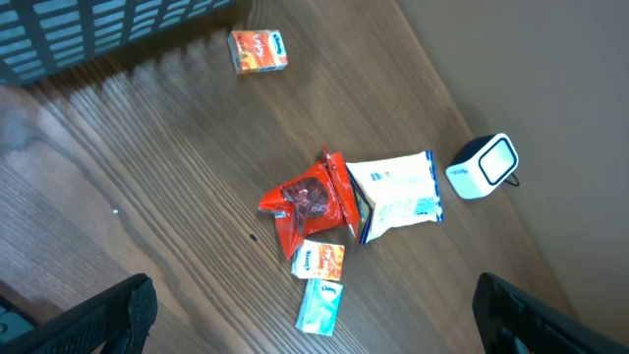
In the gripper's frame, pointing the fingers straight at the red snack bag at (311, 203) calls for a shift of 0.5 cm left and 15.0 cm down.
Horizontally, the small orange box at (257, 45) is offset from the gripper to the left.
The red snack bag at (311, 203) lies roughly 33.9 cm from the fingertips.
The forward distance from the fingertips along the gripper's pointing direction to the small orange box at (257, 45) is 39.9 cm.
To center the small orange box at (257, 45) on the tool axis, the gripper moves 7.9 cm left and 4.3 cm up.
